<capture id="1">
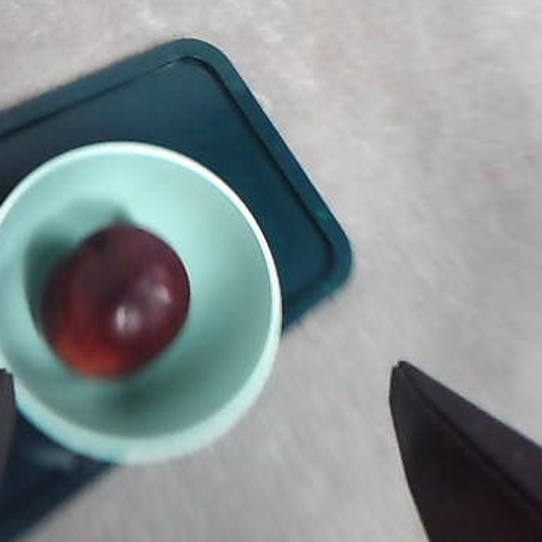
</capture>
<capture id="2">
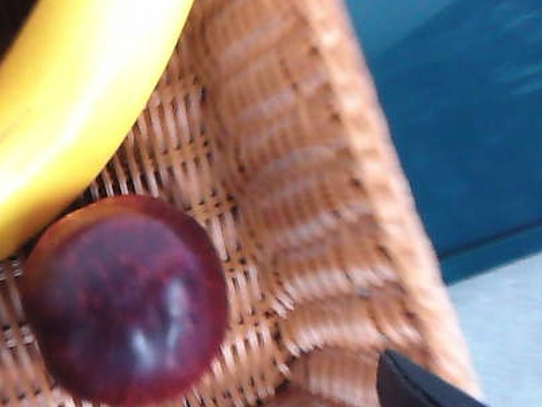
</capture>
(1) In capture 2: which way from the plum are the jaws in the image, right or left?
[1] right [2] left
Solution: 1
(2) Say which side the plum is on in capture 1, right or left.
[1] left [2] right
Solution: 1
